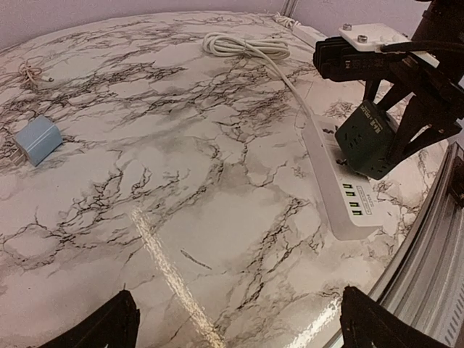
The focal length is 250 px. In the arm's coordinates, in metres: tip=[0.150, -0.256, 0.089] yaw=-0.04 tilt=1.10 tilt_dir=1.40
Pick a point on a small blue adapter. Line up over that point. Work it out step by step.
Small blue adapter: pixel (39, 138)
Spot straight below the gripper: (211, 321)
Gap right in the image ≈ -0.185 m
Gap up in the image ≈ 0.133 m
Image right, in the arm's axes = (cos(yaw), sin(yaw)) = (cos(-0.04), sin(-0.04)) = (0.999, -0.040)
Image up, in the arm's axes = (-sin(yaw), cos(yaw)) = (0.040, 0.999)
Move = gap right × image right + gap up × image up = -0.185 × (0.999, -0.040) + 0.133 × (0.040, 0.999) = (-0.179, 0.140) m
New position = tip + move = (0.150, -0.256) + (-0.179, 0.140) = (-0.029, -0.116) m
Length of the move = √((-0.179)² + 0.140²) = 0.227 m
Lined up before the move (within 0.02 m)? 0.227 ≥ 0.02, so no
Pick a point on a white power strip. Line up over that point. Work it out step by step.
White power strip: pixel (351, 206)
Spot straight below the gripper: (211, 321)
Gap right in the image ≈ 0.126 m
Gap up in the image ≈ 0.095 m
Image right, in the arm's axes = (cos(yaw), sin(yaw)) = (cos(-0.04), sin(-0.04)) = (0.999, -0.040)
Image up, in the arm's axes = (-sin(yaw), cos(yaw)) = (0.040, 0.999)
Move = gap right × image right + gap up × image up = 0.126 × (0.999, -0.040) + 0.095 × (0.040, 0.999) = (0.130, 0.090) m
New position = tip + move = (0.150, -0.256) + (0.130, 0.090) = (0.280, -0.166) m
Length of the move = √(0.130² + 0.090²) = 0.158 m
Lined up before the move (within 0.02 m)? 0.158 ≥ 0.02, so no
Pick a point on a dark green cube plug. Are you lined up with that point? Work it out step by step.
Dark green cube plug: pixel (365, 137)
Spot straight below the gripper: (211, 321)
Gap right in the image ≈ 0.127 m
Gap up in the image ≈ 0.143 m
Image right, in the arm's axes = (cos(yaw), sin(yaw)) = (cos(-0.04), sin(-0.04)) = (0.999, -0.040)
Image up, in the arm's axes = (-sin(yaw), cos(yaw)) = (0.040, 0.999)
Move = gap right × image right + gap up × image up = 0.127 × (0.999, -0.040) + 0.143 × (0.040, 0.999) = (0.133, 0.138) m
New position = tip + move = (0.150, -0.256) + (0.133, 0.138) = (0.283, -0.118) m
Length of the move = √(0.133² + 0.138²) = 0.192 m
Lined up (within 0.02 m)? 0.192 ≥ 0.02, so no
